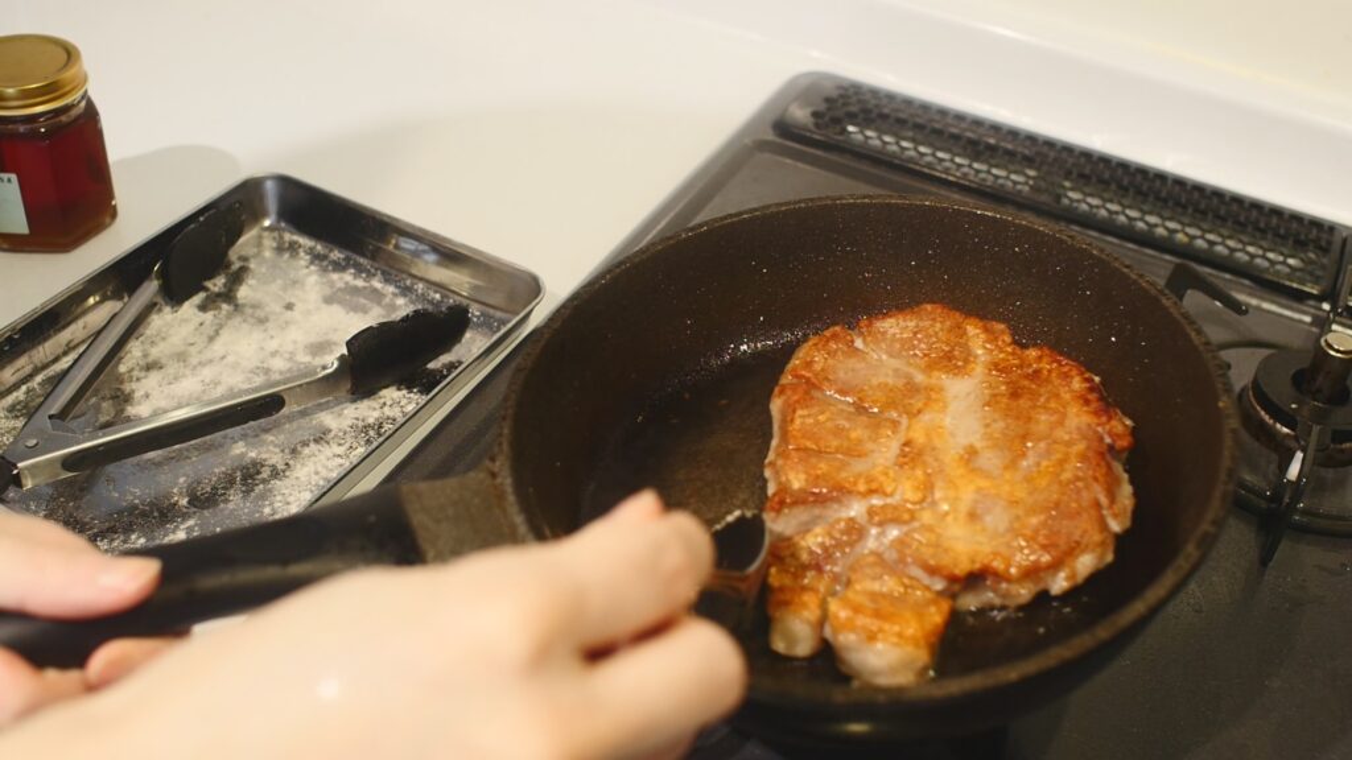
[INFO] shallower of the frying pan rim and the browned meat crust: The frying pan rim
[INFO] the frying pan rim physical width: 22.9 cm
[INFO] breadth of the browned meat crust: 13.0 cm
